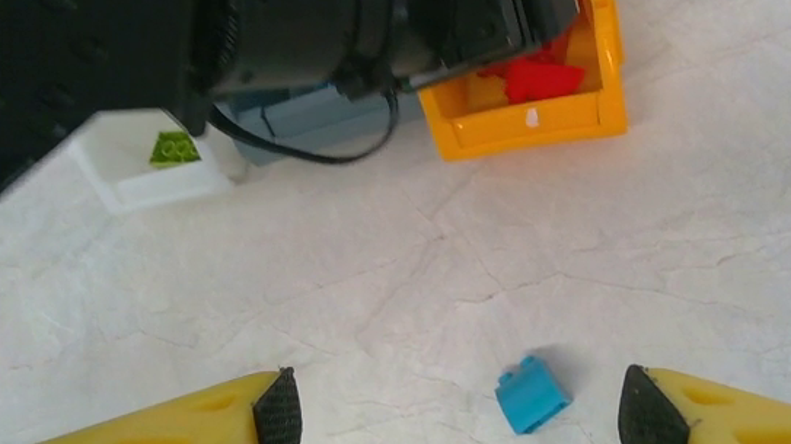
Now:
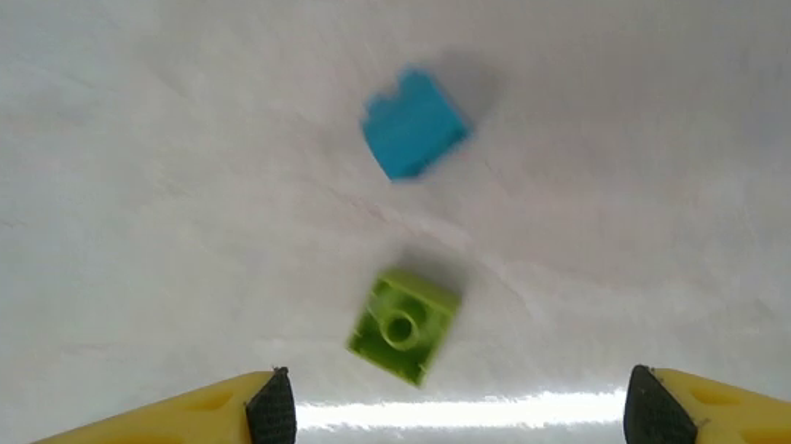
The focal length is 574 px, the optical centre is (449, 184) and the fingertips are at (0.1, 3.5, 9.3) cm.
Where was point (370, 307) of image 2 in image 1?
out of view
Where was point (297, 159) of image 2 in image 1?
[448, 412]
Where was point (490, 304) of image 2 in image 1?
out of view
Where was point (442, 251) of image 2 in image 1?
out of view
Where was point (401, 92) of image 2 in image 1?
[522, 370]
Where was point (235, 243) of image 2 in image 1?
out of view
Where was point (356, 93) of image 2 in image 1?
[491, 369]
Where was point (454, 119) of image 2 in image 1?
[558, 394]
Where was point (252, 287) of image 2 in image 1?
out of view
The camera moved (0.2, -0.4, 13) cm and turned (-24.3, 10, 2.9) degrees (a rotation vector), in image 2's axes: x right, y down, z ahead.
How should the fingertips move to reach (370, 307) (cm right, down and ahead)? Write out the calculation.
Match in image 1: out of view, so can't triangulate
Depth by eye ≈ 21.2 cm
Right of the camera = (x − centre x) × depth / focal length = (370 − 449) × 21.2 / 574 = -2.9 cm
Down from the camera = (y − centre y) × depth / focal length = (307 − 184) × 21.2 / 574 = 4.5 cm
Offset = (right, down, depth) − fingertips = (-2.9, 4.5, 21.2) − (0.1, 3.5, 9.3) = (-3.0, 1.0, 11.9) cm
Between the fingers? no
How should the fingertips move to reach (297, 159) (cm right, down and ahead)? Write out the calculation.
Match in image 1: (448, 412)
Lens distortion: small
Corrected for the turn = (448, 412) rotated by (24.3, -10, -2.9) degrees = (354, 161)
Shift in x = 354 − 297 = 57 px
Pixels from centre = 354 − 449 = -95 px
Depth = (focal length × move right − pixels from centre × move ahead) / shift = (574 × 0.2 − (-95) × 13) / 57 = (114.8 − (-1235)) / 57 = 1349.8 / 57 = 23.7 cm
Right of the camera = (x − centre x) × depth / focal length = (297 − 449) × 23.7 / 574 = -6.3 cm
Down from the camera = (y − centre y) × depth / focal length = (159 − 184) × 23.7 / 574 = -1.0 cm
Offset = (right, down, depth) − fingertips = (-6.3, -1.0, 23.7) − (0.1, 3.5, 9.3) = (-6.4, -4.5, 14.4) cm
Between the fingers? no
